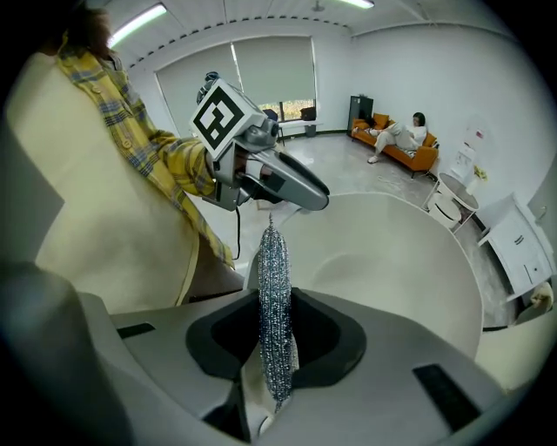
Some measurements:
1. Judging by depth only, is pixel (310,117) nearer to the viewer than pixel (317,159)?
No.
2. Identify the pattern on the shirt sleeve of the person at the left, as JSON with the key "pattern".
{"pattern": "plaid"}
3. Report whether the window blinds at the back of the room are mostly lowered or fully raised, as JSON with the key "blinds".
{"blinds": "mostly lowered"}
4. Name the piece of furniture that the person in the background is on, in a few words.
an orange sofa
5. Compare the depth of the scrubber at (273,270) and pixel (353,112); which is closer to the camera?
The scrubber at (273,270).
